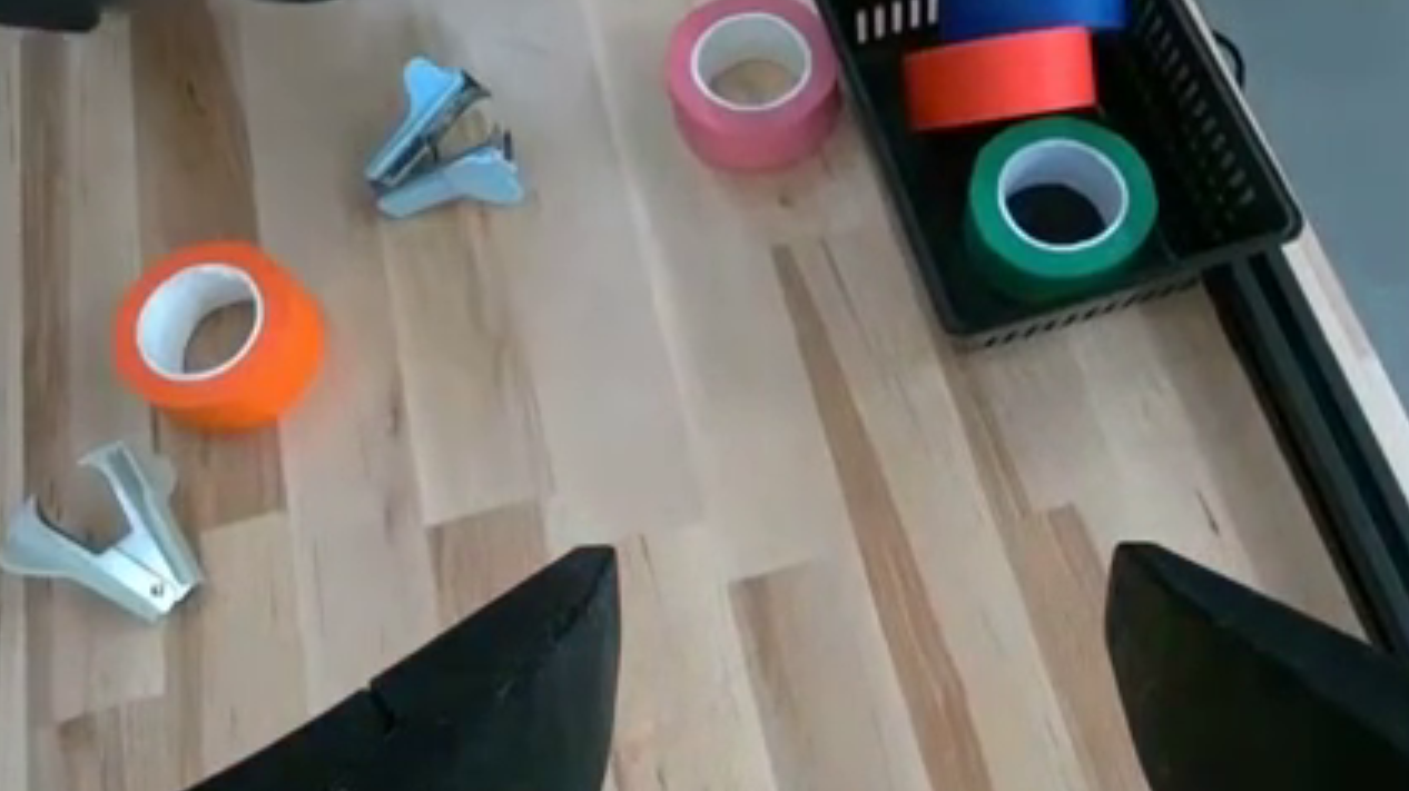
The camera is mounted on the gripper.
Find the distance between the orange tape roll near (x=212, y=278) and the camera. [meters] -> About 0.365 m
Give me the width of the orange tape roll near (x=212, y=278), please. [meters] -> About 0.065 m
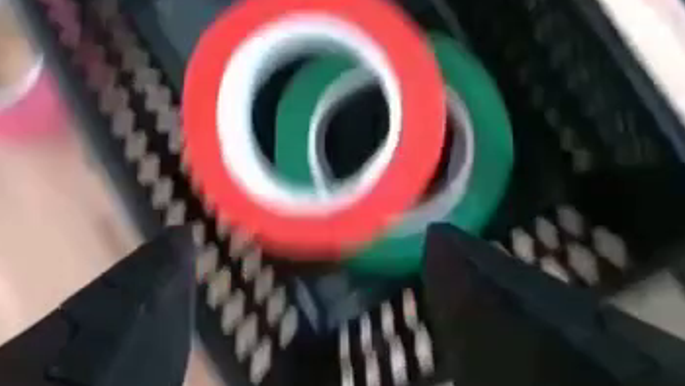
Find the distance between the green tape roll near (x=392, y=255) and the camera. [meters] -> About 0.164 m
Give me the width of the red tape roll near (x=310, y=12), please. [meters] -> About 0.063 m
